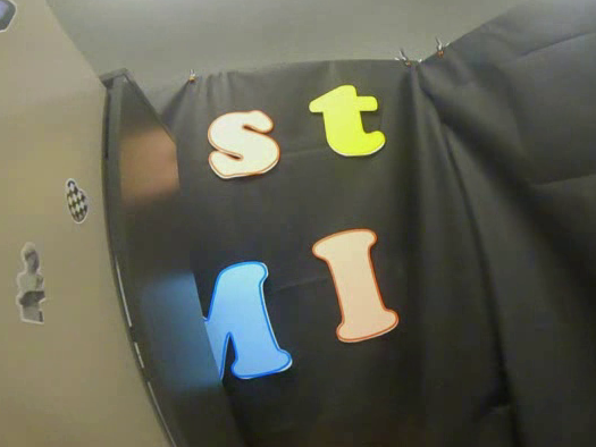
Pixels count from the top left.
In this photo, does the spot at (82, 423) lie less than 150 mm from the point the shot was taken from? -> yes
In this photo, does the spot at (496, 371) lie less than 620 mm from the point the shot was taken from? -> yes
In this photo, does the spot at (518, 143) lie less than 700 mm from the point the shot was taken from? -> yes
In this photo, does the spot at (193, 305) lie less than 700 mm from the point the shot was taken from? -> yes
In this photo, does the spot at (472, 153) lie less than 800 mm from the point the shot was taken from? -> yes
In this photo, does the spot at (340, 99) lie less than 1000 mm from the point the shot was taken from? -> yes
